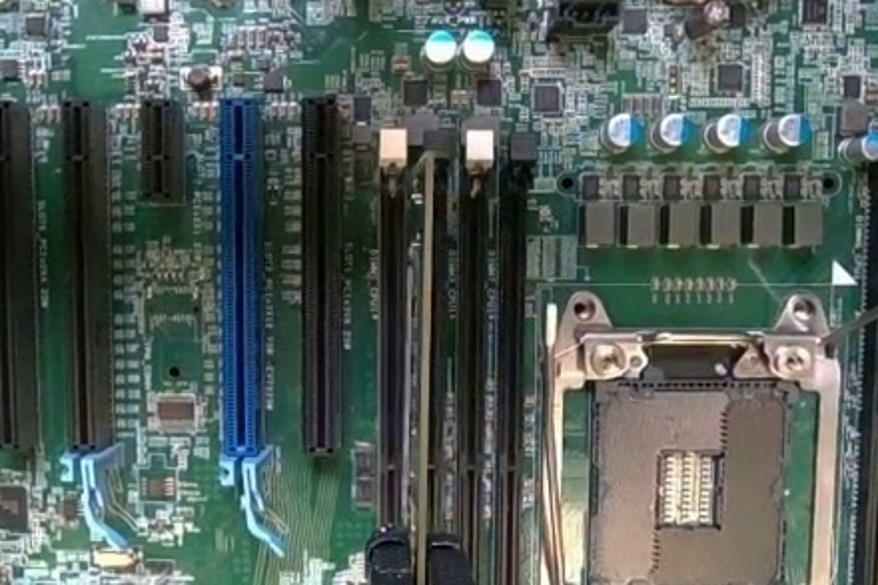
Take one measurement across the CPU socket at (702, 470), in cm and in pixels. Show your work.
True span ≈ 7.6 cm
Edge pixels: (547, 469), (836, 472)
Apparent span = √((836 − 547)² + (472 − 469)²) = 289 px
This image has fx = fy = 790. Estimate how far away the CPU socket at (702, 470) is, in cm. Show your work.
Distance from the camera = focal length × true span / apparent span = 790 × 7.6 / 289 = 20.8 cm
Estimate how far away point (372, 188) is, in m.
0.204
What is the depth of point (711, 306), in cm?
20.2
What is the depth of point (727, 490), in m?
0.203
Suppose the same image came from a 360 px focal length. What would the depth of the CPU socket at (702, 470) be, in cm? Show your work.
Distance from the camera = focal length × true span / apparent span = 360 × 7.6 / 289 = 9.5 cm
